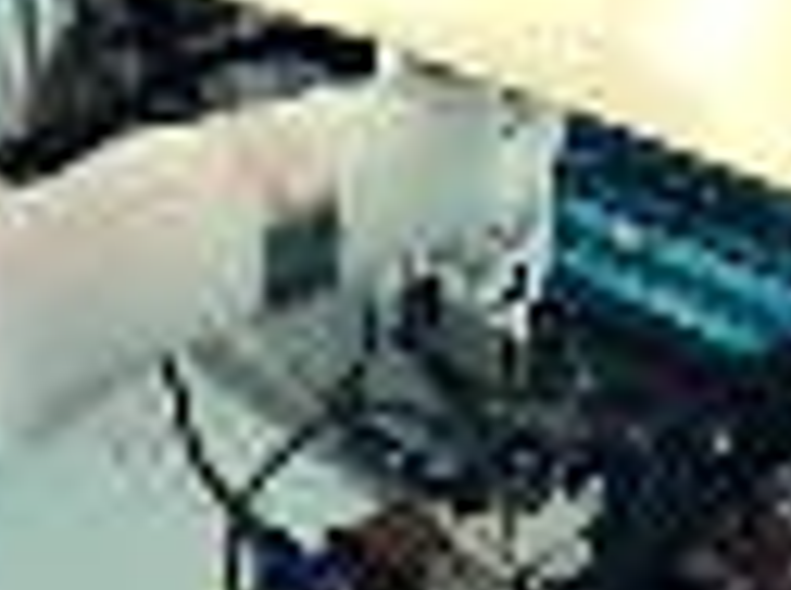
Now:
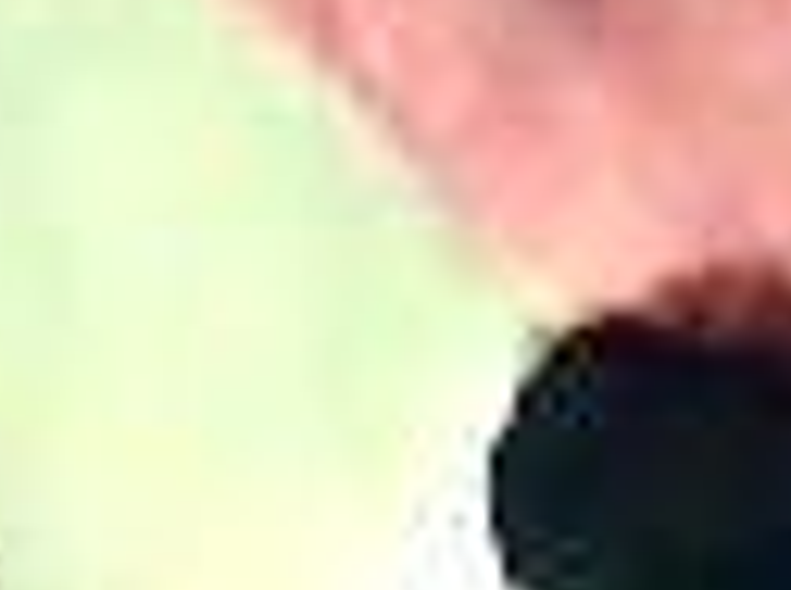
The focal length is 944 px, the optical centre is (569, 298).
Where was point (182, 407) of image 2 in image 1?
out of view
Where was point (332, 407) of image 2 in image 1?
out of view
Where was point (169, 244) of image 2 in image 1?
out of view
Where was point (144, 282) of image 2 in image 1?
out of view
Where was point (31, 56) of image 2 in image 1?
out of view
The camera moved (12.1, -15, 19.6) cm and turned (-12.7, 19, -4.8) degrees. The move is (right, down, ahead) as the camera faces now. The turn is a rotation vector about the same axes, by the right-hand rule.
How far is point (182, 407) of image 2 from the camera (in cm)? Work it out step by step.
In image 1: out of view, so can't triangulate
Depth ≈ 8.2 cm
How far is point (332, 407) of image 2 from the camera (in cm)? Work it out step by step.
In image 1: out of view, so can't triangulate
Depth ≈ 7.3 cm
